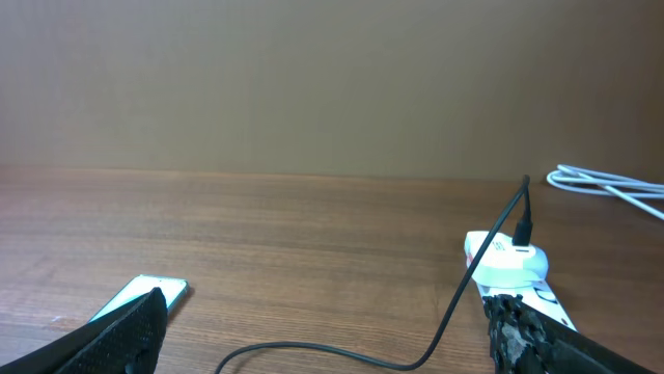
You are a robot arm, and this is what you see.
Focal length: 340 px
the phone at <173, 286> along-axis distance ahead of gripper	20.9 centimetres
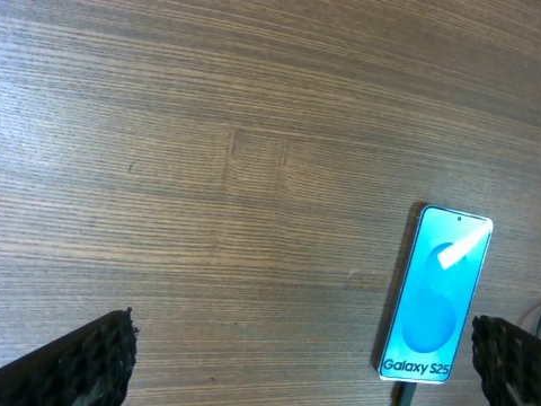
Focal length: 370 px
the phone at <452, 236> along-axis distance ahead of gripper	18.3 centimetres
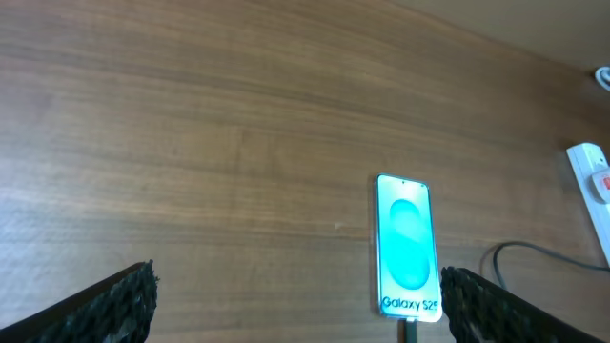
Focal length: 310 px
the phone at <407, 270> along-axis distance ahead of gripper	17.0 centimetres
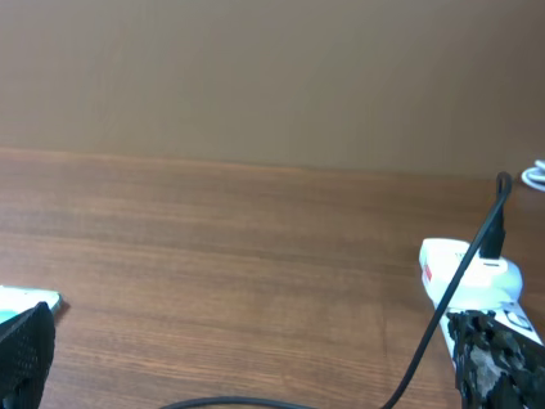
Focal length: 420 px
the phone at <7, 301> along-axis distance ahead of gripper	20.1 centimetres
